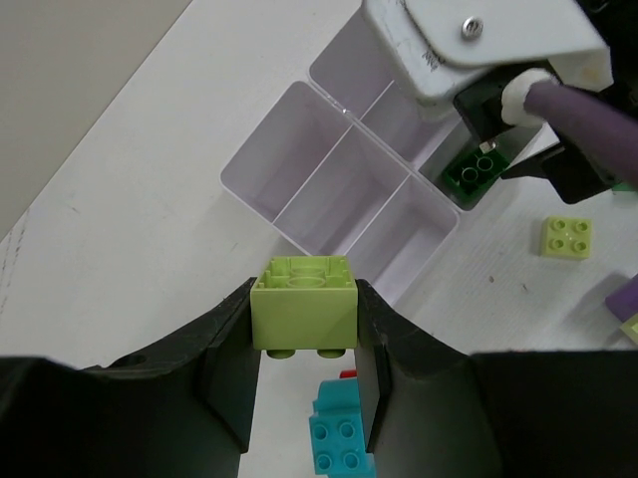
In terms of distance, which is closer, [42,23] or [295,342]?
[295,342]

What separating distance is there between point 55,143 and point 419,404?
573 millimetres

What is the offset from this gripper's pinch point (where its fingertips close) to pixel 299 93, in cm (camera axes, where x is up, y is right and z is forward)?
(12.7, -1.0, 13.4)

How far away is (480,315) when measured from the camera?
0.338 metres

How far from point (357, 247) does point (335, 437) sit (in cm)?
13.3

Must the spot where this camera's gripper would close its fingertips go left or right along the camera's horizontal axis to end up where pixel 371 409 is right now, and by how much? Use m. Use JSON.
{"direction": "right", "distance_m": 0.017}

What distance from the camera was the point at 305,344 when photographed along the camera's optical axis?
0.386 ft

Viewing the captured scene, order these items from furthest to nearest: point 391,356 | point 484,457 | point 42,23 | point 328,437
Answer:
point 42,23, point 328,437, point 391,356, point 484,457

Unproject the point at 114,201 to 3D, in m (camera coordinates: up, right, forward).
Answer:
(0.052, -0.251, 0.469)

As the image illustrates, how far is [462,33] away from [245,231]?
1.106 ft

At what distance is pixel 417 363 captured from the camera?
0.070 m

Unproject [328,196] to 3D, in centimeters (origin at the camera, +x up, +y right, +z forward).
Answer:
(3.9, 0.5, 32.1)

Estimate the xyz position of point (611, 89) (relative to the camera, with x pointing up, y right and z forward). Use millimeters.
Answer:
(53, 98, 131)

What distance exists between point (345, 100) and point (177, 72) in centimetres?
26.2

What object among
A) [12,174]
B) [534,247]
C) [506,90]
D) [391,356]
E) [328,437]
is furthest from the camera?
[12,174]

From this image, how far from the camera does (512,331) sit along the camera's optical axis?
329 millimetres

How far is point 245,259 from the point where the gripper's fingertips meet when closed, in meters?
0.269

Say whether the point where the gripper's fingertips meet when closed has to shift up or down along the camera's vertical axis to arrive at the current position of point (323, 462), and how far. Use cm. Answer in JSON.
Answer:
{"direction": "down", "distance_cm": 10.9}

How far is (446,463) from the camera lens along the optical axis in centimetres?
4.6

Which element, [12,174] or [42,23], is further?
[12,174]

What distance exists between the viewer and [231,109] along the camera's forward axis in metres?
0.447

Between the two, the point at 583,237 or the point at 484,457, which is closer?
the point at 484,457

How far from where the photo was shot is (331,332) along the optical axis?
0.383 feet

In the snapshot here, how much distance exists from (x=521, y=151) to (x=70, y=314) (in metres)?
0.510

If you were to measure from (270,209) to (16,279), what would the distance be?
0.376m

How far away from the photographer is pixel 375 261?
36.2 cm

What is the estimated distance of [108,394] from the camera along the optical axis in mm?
44
